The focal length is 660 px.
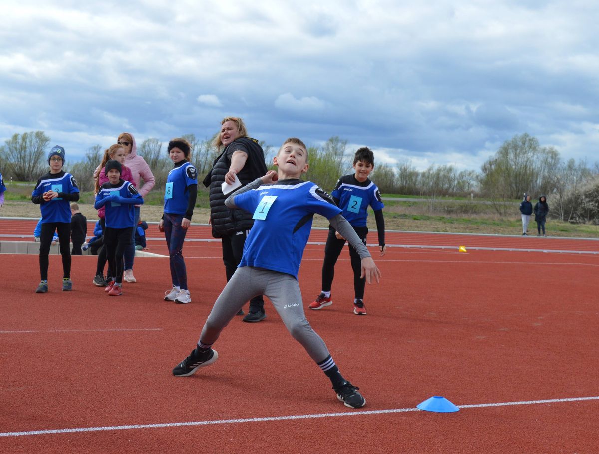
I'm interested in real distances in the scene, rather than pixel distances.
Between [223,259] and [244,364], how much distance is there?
77.1 inches

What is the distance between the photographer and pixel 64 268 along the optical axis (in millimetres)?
8680

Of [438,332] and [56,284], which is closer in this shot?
[438,332]

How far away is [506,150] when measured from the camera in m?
69.4

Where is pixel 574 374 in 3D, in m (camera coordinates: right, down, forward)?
(2.31, 1.24, 5.53)

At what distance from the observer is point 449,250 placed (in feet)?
67.4

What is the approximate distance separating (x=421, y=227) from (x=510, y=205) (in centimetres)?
1858

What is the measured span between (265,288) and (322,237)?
18908mm

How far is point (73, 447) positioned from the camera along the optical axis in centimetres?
344

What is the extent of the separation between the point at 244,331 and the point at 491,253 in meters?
14.9

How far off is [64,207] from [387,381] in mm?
5213

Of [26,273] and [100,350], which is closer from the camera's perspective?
[100,350]

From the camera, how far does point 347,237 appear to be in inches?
176

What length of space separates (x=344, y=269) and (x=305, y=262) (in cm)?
145

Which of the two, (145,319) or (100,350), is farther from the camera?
(145,319)

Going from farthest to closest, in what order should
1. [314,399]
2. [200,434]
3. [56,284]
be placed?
1. [56,284]
2. [314,399]
3. [200,434]

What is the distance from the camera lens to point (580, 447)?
3.77 m

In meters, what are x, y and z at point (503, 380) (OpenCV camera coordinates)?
(1.62, 1.22, 5.21)

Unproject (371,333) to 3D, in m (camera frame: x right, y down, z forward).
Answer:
(0.75, 1.12, 6.91)

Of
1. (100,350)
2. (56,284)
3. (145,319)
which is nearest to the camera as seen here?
(100,350)

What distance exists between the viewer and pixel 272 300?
4.43 meters

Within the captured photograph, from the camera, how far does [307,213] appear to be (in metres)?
4.53

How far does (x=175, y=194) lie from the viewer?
8039mm
